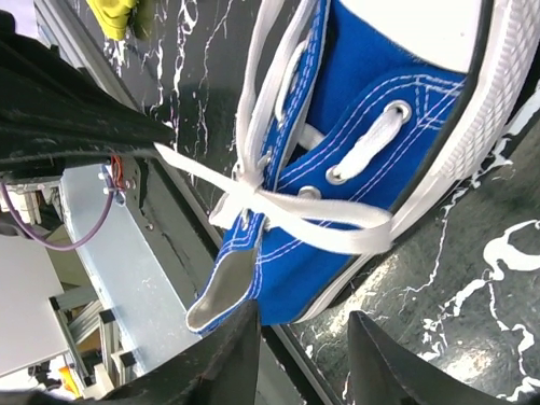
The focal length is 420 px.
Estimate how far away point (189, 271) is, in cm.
45.6
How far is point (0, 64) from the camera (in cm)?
17.3
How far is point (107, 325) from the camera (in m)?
0.89
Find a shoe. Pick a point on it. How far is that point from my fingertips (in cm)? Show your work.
Where the fingertips would meet: at (300, 318), depth ≈ 14.9 cm
Shoe: at (373, 113), depth ≈ 15.2 cm
Forward = object depth - fingertip depth = 15.2 - 14.9 = 0.3 cm
Right of the fingertips ≈ 2.7 cm
Down from the fingertips ≈ -7.3 cm
Distance = √(forward² + right² + down²) = √(0.3² + 2.7² + (-7.3)²) = 7.8 cm
